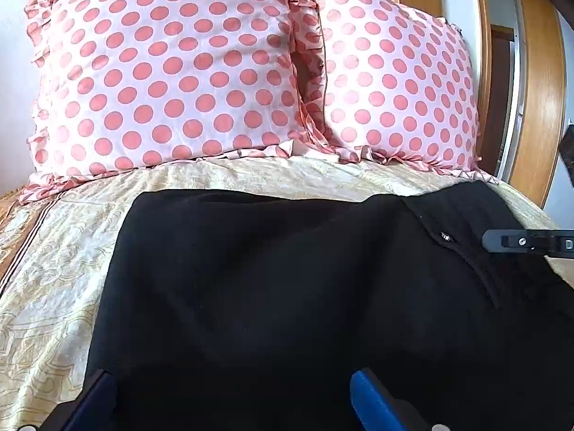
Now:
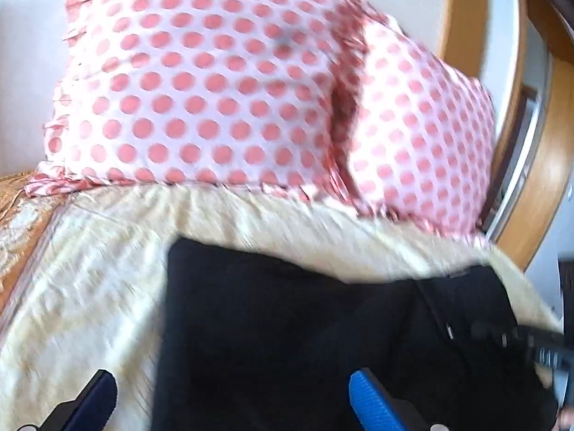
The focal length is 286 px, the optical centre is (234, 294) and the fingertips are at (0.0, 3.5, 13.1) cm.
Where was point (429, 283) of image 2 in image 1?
[416, 200]
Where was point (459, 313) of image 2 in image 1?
[462, 225]
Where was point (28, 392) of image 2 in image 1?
[4, 350]
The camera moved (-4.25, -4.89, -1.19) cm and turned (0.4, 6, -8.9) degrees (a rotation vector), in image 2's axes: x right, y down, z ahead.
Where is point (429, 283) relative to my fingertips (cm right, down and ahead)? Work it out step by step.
Same point in image 1: (416, 200)
Lens distortion: too large to triangulate
Estimated depth ~ 23.7 cm
Right of the camera ~ 19.5 cm
Down from the camera ~ -1.1 cm
Offset = (right, down, depth) - fingertips = (19.5, -1.1, 23.7) - (0.0, 3.5, 13.1) = (19.5, -4.6, 10.6) cm
Between the fingers? no
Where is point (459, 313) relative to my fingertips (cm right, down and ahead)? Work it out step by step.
Same point in image 1: (462, 225)
Lens distortion: too large to triangulate
Estimated depth ~ 21.2 cm
Right of the camera ~ 21.7 cm
Down from the camera ~ 1.9 cm
Offset = (right, down, depth) - fingertips = (21.7, 1.9, 21.2) - (0.0, 3.5, 13.1) = (21.7, -1.6, 8.1) cm
Between the fingers? no
